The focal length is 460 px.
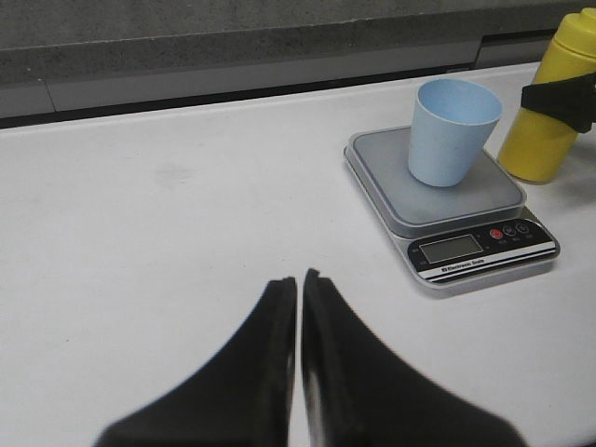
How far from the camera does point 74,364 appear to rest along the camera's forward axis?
343mm

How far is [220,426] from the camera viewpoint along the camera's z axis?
0.189 feet

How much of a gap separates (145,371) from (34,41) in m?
0.378

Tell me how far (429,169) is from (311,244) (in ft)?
0.434

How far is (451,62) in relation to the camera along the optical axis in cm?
69.2

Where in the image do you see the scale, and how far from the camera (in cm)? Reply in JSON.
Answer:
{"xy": [454, 212], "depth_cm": 42.6}

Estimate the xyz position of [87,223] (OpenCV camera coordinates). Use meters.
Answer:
(-0.205, 0.019, 0.444)

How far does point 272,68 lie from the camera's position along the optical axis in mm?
603

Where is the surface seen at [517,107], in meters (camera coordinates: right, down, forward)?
(0.298, -0.130, 0.629)

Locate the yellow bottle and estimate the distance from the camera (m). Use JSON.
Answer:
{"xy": [538, 146], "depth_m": 0.480}

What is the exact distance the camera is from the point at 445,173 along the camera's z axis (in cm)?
42.9

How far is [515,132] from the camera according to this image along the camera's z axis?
496 millimetres

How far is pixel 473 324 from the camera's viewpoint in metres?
0.383

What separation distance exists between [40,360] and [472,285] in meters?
0.356

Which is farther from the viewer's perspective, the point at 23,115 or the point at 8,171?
the point at 23,115

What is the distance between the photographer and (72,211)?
0.453 m

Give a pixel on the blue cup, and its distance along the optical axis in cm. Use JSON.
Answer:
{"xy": [451, 132], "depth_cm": 38.9}

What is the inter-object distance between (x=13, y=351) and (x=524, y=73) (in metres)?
0.729

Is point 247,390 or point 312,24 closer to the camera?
point 247,390

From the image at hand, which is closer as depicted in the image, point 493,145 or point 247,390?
point 247,390
